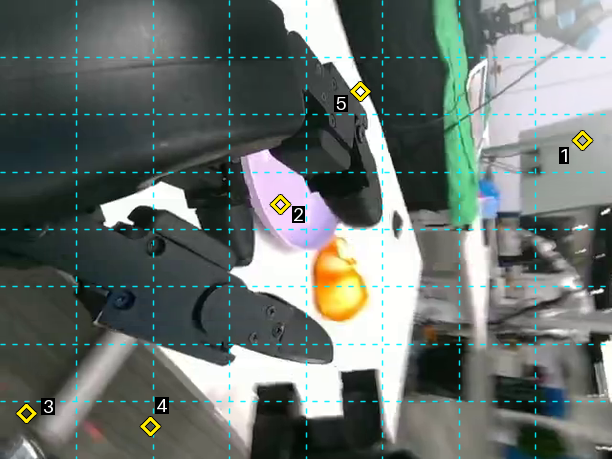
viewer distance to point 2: 39.1 cm
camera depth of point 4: 99.2 cm
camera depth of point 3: 79.0 cm
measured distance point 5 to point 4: 98.2 cm
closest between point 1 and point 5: point 5
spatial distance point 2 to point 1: 143.2 cm
